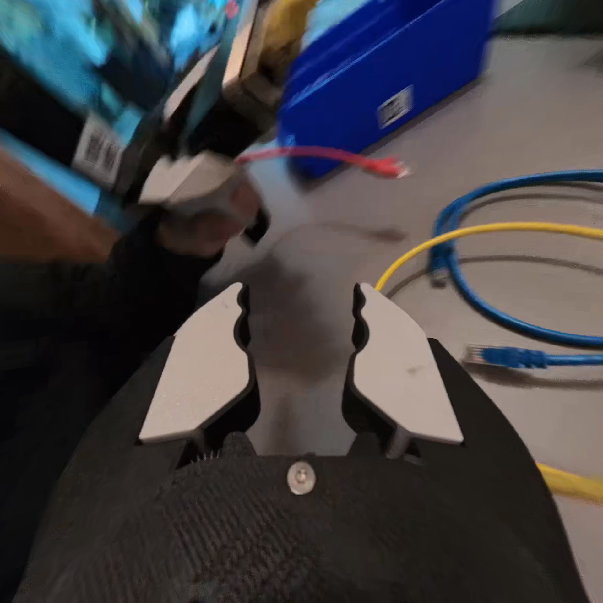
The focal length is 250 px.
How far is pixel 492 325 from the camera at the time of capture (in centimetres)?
18.5

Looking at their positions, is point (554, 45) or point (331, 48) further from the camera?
point (331, 48)

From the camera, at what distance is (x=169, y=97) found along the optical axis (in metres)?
0.179

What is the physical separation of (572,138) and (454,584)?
36.3cm

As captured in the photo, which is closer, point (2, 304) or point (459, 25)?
point (2, 304)

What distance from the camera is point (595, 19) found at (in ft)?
1.028

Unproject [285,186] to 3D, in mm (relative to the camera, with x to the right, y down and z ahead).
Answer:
(-25, -186, 409)

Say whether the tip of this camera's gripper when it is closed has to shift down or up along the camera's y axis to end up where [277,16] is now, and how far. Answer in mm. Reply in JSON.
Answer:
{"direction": "up", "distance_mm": 91}

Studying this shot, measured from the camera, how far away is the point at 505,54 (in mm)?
353

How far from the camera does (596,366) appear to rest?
15.1 cm

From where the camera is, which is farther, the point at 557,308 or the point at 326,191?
the point at 326,191

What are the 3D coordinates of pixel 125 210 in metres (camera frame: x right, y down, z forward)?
(-0.128, -0.066, 0.184)

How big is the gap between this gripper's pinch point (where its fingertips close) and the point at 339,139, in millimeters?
298

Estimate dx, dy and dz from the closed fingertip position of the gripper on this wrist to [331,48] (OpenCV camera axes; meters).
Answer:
(0.050, -0.422, 0.285)

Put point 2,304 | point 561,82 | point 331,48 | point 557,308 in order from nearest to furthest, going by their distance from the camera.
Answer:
1. point 557,308
2. point 2,304
3. point 561,82
4. point 331,48

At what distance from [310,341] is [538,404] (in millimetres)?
162

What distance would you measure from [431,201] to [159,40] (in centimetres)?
592.6

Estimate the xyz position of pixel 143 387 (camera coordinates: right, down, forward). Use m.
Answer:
(-0.045, 0.025, 0.072)

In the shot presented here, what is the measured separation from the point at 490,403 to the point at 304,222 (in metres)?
0.306

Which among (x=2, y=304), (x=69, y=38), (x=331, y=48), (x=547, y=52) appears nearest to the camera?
(x=2, y=304)

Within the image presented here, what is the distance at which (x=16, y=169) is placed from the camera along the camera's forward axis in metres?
0.597

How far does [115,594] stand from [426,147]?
1.349ft

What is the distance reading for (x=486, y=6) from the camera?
0.945ft

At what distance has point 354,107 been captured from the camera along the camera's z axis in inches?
12.59

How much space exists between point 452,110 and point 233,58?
14.61 inches

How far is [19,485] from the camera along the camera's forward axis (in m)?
0.175

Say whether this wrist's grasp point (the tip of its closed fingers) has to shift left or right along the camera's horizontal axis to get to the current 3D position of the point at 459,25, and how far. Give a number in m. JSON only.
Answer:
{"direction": "right", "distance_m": 0.184}
